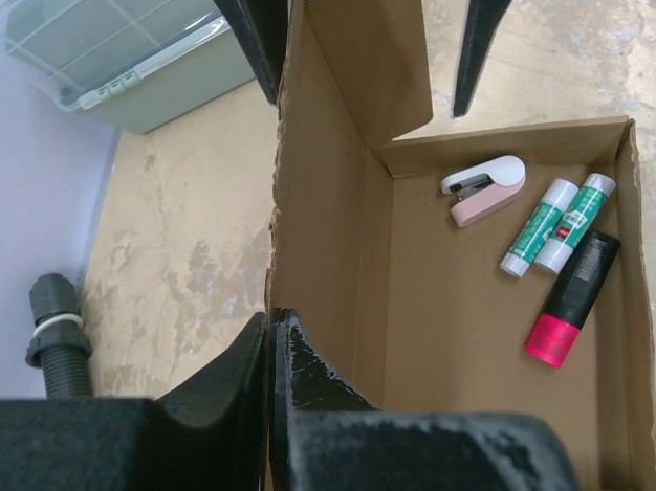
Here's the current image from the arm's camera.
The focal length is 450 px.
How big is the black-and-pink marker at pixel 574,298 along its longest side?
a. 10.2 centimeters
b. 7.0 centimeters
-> a
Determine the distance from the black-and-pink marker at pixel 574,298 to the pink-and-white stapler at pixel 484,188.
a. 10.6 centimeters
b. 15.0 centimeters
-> a
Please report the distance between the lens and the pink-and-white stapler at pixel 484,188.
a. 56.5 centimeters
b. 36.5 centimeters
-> b
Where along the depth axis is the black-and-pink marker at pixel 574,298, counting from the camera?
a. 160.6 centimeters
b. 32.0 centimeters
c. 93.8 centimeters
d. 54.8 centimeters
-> b
